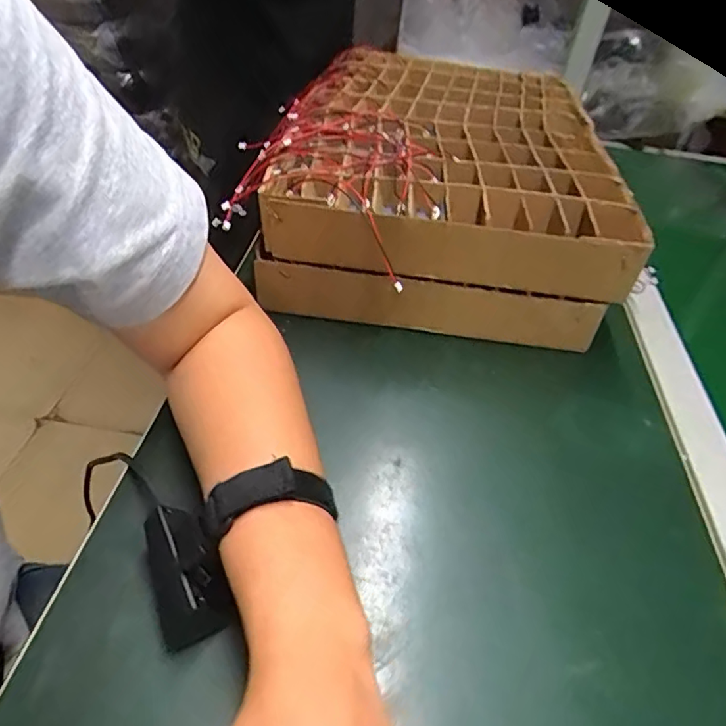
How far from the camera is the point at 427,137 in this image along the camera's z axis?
52.2 centimetres

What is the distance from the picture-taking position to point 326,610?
0.237m

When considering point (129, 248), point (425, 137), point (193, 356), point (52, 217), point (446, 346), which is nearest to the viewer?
point (52, 217)

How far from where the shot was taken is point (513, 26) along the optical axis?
41.94 inches

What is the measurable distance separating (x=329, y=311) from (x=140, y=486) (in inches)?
8.22

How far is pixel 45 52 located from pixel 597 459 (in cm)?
41.6

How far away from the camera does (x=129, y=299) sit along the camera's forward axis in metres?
0.284

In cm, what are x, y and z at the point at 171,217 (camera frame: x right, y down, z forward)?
(-10.6, -8.1, 29.2)

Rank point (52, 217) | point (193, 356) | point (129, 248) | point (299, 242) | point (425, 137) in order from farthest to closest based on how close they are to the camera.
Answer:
point (425, 137)
point (299, 242)
point (193, 356)
point (129, 248)
point (52, 217)

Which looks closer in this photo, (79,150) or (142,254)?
(79,150)

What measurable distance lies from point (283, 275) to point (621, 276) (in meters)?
0.271

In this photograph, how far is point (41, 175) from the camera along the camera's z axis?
8.88 inches

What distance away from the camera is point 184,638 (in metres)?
0.281

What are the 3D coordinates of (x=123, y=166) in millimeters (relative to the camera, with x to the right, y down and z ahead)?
(-120, -99, 264)

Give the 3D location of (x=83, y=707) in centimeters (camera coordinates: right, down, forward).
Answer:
(-13.8, 17.0, 25.9)

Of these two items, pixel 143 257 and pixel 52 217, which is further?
pixel 143 257

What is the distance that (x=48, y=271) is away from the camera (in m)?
0.246

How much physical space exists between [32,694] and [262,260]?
0.318 meters

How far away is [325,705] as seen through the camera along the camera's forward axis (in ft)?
0.657

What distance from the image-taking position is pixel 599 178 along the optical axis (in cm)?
45.4

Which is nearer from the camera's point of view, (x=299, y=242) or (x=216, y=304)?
(x=216, y=304)

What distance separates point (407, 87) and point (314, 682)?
2.009 feet

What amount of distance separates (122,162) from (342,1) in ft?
1.860
